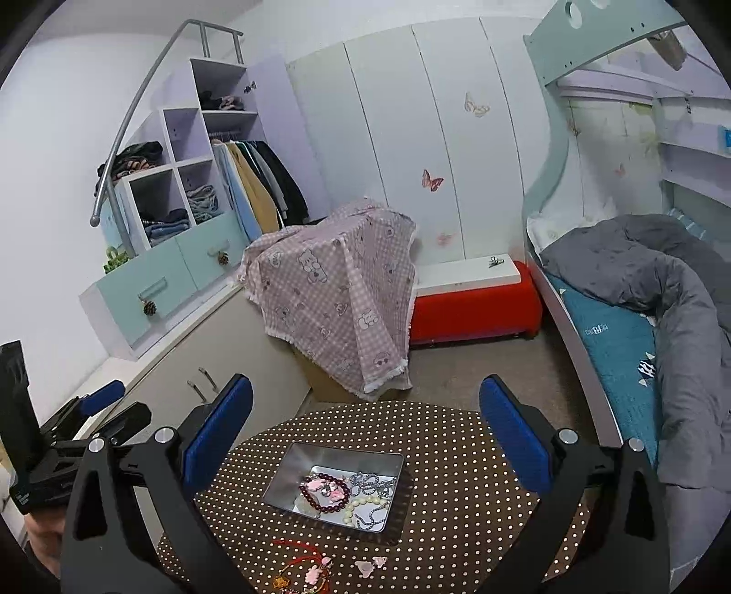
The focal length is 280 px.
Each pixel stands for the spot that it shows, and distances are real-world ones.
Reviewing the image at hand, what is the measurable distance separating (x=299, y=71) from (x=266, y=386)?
1.730 meters

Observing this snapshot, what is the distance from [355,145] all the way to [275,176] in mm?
478

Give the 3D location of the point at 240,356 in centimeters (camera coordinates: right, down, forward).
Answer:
(-48.2, 22.7, 101.0)

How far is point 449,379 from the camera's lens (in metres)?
1.316

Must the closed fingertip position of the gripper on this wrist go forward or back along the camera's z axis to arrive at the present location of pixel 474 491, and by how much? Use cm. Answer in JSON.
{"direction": "forward", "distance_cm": 11.6}

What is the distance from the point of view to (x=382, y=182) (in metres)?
1.503

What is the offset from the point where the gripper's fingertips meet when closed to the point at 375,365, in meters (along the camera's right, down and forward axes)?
(0.039, 0.210, 0.889)

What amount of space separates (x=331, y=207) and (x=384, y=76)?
85.2cm

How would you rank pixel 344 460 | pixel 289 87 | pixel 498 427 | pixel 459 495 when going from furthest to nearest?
pixel 289 87 → pixel 344 460 → pixel 459 495 → pixel 498 427

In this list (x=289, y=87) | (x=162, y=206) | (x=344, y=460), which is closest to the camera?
(x=344, y=460)

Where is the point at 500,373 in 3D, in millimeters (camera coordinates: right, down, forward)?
(664, 366, 1236)

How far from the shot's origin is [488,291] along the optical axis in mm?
1289

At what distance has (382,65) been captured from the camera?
115.1 centimetres

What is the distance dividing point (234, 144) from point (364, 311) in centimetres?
101.9

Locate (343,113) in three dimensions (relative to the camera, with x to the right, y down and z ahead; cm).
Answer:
(-11.8, -104.1, 134.1)

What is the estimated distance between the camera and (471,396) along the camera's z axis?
1.180 meters

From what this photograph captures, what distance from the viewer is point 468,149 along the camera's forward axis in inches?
50.68

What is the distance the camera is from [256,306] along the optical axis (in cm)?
113.0

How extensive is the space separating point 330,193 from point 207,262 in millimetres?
877

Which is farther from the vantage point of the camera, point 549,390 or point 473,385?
point 473,385

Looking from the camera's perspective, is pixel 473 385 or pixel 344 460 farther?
pixel 473 385

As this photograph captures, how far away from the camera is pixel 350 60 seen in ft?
3.817

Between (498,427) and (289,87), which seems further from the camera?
(289,87)

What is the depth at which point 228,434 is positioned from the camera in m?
0.082

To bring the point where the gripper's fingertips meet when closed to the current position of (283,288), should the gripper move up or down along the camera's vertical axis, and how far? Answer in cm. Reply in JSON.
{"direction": "up", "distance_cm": 7.5}

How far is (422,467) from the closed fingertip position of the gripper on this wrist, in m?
0.252

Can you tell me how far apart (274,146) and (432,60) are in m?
1.029
